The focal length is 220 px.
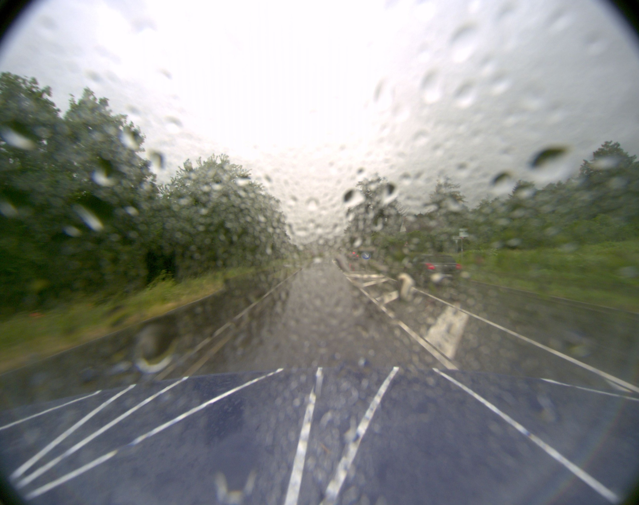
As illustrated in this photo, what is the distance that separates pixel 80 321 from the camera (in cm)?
486

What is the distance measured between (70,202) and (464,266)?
654 inches

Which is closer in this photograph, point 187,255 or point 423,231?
point 187,255

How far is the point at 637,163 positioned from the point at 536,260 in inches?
2612

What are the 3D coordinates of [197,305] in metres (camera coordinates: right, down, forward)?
(-3.90, 1.60, 7.09)

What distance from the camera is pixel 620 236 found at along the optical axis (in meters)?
35.2

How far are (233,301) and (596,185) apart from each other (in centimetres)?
7829

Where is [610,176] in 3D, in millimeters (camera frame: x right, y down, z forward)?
(58172, -15769, 45014)

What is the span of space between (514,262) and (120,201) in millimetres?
24332

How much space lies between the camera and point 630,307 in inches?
238

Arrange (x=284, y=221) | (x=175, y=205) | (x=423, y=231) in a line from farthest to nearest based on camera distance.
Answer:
1. (x=284, y=221)
2. (x=423, y=231)
3. (x=175, y=205)

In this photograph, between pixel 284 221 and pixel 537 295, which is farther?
pixel 284 221

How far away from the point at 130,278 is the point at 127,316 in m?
15.1

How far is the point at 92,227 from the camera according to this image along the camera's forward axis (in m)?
11.1

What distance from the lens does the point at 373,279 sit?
13.6 metres

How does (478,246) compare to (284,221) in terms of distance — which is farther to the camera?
(284,221)

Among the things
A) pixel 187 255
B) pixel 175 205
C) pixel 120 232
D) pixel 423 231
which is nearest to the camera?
pixel 120 232

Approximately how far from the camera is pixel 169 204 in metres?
18.4

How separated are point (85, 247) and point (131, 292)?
643 cm

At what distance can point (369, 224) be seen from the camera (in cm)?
5812

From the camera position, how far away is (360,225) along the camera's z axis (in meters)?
55.0

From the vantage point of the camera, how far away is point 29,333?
4.21 metres

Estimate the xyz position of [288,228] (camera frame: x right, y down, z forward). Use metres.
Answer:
(-8.47, -6.88, 59.58)
